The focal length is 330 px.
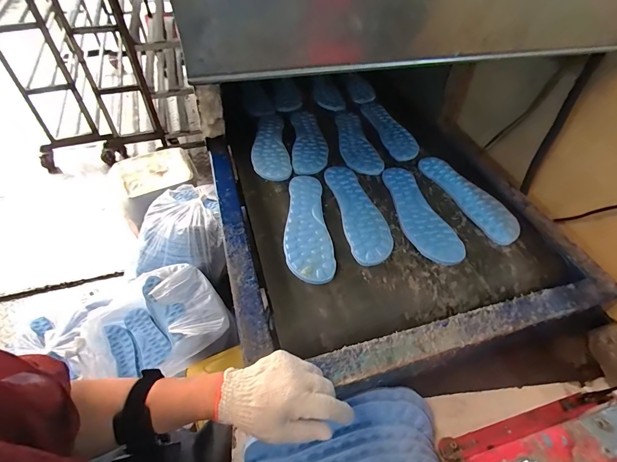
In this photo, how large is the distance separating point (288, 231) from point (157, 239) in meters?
0.60

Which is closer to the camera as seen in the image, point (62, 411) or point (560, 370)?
point (62, 411)

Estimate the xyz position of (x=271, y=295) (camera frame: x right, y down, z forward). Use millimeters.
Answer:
(-56, 98, 502)

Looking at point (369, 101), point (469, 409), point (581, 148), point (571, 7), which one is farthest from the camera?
point (369, 101)

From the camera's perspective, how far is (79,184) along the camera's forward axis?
5.486 ft

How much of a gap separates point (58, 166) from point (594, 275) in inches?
82.61

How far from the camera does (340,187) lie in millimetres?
660

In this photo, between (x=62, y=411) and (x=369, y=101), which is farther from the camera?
(x=369, y=101)

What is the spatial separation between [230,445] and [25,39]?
5.825 ft

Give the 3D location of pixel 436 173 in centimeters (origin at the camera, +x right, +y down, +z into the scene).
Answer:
(27.2, -12.2, 69.8)

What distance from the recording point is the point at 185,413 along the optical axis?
14.17 inches

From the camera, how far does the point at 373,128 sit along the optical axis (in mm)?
899

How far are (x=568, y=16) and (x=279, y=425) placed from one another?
57.3 centimetres

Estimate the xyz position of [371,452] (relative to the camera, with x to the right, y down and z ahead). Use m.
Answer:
(0.080, 0.282, 0.418)

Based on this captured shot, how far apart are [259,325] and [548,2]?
1.717 ft

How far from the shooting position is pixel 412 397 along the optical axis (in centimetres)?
46.8

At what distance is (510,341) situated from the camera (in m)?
0.56

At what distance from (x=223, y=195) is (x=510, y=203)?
1.848 ft

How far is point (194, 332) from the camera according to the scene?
0.76 m

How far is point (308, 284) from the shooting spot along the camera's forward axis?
1.678ft

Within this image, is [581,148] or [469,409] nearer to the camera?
[469,409]

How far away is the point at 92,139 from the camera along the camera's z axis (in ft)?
5.51

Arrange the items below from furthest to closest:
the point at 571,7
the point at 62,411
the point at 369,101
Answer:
the point at 369,101 > the point at 571,7 > the point at 62,411
